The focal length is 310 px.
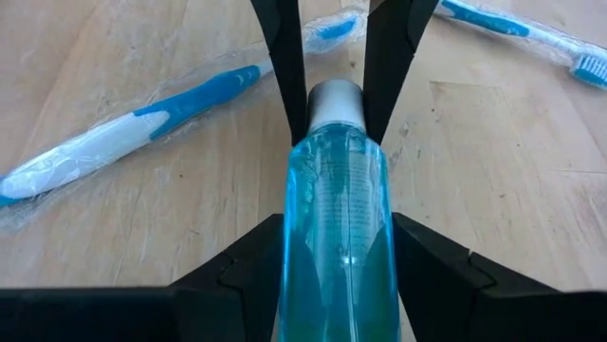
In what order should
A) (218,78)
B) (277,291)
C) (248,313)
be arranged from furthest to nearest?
(218,78) > (277,291) > (248,313)

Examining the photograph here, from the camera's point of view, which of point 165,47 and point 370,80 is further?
point 165,47

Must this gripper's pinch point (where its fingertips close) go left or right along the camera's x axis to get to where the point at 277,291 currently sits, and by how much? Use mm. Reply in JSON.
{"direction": "left", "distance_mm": 19}

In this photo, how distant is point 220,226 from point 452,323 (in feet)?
0.272

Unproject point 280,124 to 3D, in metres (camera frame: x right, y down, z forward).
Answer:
(-0.012, -0.022, 0.145)

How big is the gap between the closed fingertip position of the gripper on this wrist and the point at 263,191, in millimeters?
35

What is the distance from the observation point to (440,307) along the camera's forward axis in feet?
0.232

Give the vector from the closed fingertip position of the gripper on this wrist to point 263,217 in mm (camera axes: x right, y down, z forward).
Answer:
(-27, -1, 12)

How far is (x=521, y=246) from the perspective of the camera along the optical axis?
0.133m

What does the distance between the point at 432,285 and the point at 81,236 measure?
11.5cm

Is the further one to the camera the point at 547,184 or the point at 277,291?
the point at 547,184

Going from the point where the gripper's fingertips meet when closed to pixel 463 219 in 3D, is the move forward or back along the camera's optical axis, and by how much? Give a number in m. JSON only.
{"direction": "forward", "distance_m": 0.026}

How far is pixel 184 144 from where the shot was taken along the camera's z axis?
0.132m

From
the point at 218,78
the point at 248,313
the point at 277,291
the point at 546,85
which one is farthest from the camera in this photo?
the point at 546,85

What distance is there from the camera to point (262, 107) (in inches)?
5.81

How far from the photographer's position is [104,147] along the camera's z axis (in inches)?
4.54

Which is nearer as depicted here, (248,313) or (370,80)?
(248,313)

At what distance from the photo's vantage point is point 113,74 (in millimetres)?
144

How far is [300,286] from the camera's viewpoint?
3.25 inches

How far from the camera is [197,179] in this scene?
0.125m

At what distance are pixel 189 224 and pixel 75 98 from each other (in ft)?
0.264

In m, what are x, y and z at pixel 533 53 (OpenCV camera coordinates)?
(0.156, -0.081, 0.207)

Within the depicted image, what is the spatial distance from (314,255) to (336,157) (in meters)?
0.031

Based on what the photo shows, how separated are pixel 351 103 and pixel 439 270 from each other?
0.062 meters

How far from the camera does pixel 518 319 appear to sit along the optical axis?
0.049 m

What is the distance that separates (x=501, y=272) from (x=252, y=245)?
0.056m

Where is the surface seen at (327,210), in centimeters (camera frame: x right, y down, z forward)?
(0.7, 1.1, 8.9)
